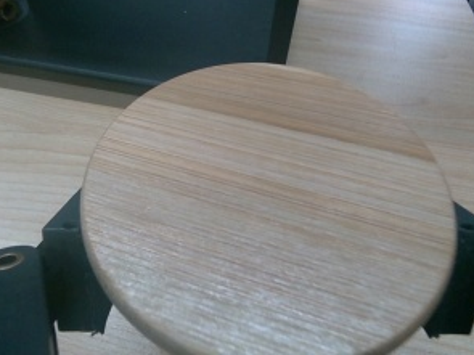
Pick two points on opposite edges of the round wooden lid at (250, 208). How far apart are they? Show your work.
True size ~ 7.5 cm
Opposite edges: (82, 208), (452, 208)
Size in the image = 452 - 82 = 370 px
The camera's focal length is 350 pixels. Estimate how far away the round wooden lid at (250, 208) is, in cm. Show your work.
Depth = focal length * true size / size in the image = 350 * 7.5 / 370 = 7.1 cm
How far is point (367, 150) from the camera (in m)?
0.081
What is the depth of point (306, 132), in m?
0.084
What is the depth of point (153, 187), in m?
0.074
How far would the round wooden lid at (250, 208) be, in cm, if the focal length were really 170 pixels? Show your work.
Depth = focal length * true size / size in the image = 170 * 7.5 / 370 = 3.4 cm
